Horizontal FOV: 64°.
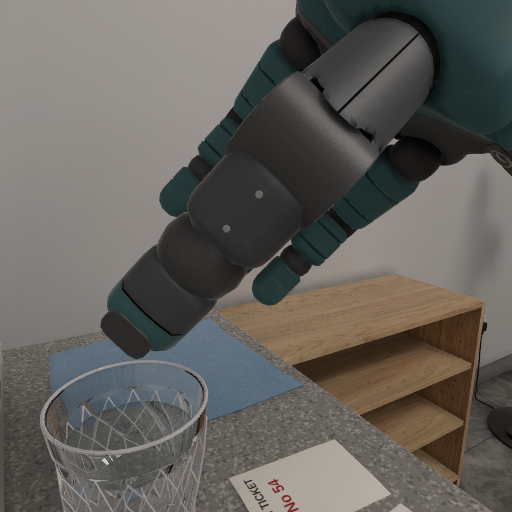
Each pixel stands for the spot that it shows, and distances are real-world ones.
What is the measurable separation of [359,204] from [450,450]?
53.50 inches

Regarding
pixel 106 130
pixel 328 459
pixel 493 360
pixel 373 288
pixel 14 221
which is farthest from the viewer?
pixel 493 360

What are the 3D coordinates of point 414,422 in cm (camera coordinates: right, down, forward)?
(47.7, 50.1, 124.2)

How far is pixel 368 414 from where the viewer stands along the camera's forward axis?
1280mm

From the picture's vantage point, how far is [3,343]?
857 mm

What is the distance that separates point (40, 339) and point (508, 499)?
4.617 ft

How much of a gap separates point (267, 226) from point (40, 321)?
915mm

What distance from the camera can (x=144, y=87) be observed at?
896 mm

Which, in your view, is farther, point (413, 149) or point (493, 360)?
point (493, 360)

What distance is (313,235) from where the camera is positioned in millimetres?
264

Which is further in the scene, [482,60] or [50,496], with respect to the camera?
[50,496]

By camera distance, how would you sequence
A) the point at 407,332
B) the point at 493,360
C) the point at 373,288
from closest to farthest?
1. the point at 373,288
2. the point at 407,332
3. the point at 493,360

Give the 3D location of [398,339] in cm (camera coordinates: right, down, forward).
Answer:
(47.0, 27.6, 136.2)

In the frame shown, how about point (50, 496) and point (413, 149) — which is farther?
point (50, 496)

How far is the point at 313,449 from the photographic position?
31.0 cm

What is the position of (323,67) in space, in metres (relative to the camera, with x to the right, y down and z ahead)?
(0.019, -0.053, 0.116)

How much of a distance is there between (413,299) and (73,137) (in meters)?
0.959

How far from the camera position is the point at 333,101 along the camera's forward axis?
0.350ft

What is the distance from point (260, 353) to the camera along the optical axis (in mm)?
462

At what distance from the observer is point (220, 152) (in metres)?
0.260

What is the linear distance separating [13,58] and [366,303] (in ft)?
3.216

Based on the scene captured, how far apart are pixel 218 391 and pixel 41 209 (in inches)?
25.50

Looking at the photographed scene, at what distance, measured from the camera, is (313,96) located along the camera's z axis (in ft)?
0.353
